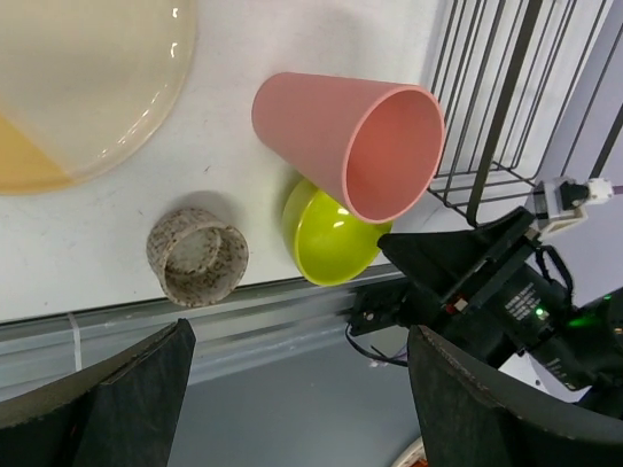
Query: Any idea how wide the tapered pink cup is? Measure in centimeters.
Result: Around 7.7 cm
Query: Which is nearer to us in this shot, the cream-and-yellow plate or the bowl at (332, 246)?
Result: The cream-and-yellow plate
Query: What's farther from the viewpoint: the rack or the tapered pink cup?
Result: The rack
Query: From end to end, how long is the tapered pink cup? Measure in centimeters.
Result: Around 13.5 cm
